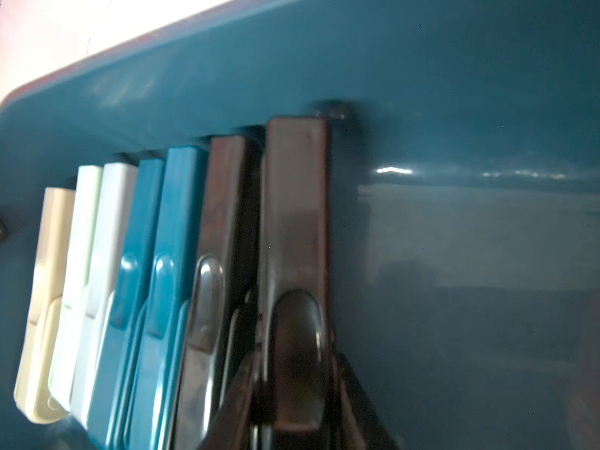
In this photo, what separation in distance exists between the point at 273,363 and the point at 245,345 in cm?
3.4

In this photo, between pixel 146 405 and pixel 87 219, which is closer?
pixel 146 405

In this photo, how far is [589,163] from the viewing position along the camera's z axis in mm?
84

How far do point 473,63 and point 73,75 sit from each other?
14.5cm

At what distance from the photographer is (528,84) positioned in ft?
0.219

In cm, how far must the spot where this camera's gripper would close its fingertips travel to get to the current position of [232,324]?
2.9

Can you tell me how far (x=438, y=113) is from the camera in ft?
0.269

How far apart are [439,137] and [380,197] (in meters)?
0.031

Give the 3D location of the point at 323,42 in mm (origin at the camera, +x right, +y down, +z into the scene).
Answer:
(6, -47, 69)

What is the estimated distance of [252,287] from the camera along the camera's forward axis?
107mm

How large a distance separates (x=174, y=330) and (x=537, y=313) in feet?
0.463

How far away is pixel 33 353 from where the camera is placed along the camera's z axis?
150mm

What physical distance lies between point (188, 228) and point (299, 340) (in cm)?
7.2

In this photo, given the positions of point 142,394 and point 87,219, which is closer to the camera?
point 142,394

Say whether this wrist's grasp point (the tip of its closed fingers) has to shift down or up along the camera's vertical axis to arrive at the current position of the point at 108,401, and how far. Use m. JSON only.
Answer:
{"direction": "down", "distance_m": 0.028}

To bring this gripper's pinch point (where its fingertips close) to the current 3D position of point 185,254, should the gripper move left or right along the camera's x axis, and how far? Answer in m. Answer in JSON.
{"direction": "left", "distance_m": 0.050}

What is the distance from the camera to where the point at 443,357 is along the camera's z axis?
101 mm

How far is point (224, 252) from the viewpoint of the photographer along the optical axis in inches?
3.98

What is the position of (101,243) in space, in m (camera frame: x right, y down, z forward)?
(-0.110, 0.010, 0.137)

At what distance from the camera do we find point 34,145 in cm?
15.0

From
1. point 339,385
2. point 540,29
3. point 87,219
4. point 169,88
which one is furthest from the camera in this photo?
point 87,219

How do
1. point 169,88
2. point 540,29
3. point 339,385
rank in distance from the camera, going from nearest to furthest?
point 540,29
point 339,385
point 169,88

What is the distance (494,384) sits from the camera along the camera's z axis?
9.4 centimetres

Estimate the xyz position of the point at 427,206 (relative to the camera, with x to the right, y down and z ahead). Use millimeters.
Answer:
(52, -7, 105)

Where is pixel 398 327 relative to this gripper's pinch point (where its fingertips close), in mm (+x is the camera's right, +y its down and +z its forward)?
(43, -10, 13)

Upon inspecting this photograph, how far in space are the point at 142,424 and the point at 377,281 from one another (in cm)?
11.8

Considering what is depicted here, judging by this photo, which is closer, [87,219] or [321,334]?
[321,334]
